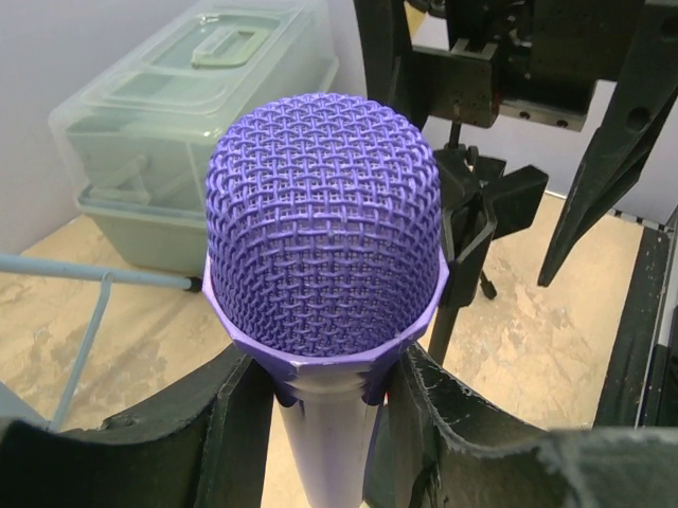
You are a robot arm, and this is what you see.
Query: Between the point at (320, 440) and the point at (255, 449), how far is it? [cm] Format: JSON
Result: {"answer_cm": 2.7}
Query: Estimate how far from the lens the point at (241, 249) is. [cm] Format: JSON
Result: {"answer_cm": 7.8}
Query: At what distance from the camera does the point at (350, 165) appear? [cm] Format: JSON
Result: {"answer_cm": 7.6}
Query: Find the depth of the point at (425, 401). [cm] Format: JSON
Result: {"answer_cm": 8.2}
Query: How far back from the lens is the point at (320, 440)? [cm] Format: JSON
Result: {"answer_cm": 13.0}
Query: Work out how far the point at (583, 396) is from the camera's viewpoint. [cm] Format: JSON
Result: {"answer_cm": 44.8}
